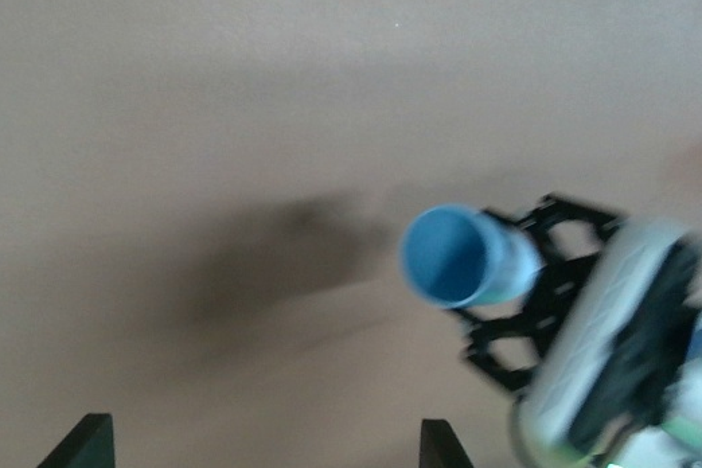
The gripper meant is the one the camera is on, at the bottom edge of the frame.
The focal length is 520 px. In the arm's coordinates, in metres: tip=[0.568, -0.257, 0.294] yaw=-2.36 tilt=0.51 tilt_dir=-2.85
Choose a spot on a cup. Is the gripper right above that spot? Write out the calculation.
Cup: at (464, 258)
Where the gripper would land: (124, 225)
Offset right in the picture ~ 0.197 m
Offset up in the picture ~ -0.008 m
Picture right, in the arm's axes = (cos(yaw), sin(yaw)) = (cos(-2.36), sin(-2.36)) = (-0.710, -0.704)
Picture up, in the arm's axes = (-sin(yaw), cos(yaw)) = (0.704, -0.710)
Move = offset right * picture right + offset up * picture up = 0.197 * (-0.710, -0.704) + (-0.008) * (0.704, -0.710) = (-0.146, -0.133) m
Target = tip + move = (0.568, -0.257) + (-0.146, -0.133) = (0.422, -0.390) m
Distance to move = sqrt((-0.146)**2 + (-0.133)**2) = 0.197 m
Lined up (within 0.02 m)? 0.197 >= 0.02, so no
